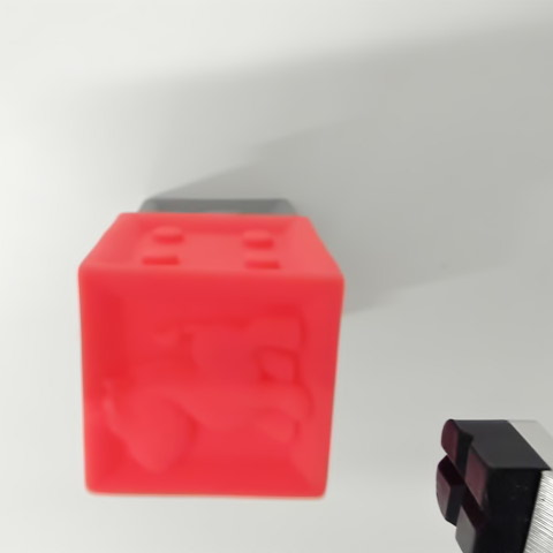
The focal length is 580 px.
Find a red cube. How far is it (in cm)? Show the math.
Position in the image: (210, 310)
Endpoints: (83, 351), (335, 356)
Apparent size = √((335 - 83)² + (356 - 351)²) = 252 px
Real size ≈ 5.3 cm
Distance from the camera = focal length × real size / apparent size = 580 × 5.3 / 252 = 12.2 cm
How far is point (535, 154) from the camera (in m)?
0.22
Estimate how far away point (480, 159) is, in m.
0.22
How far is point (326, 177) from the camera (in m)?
0.22
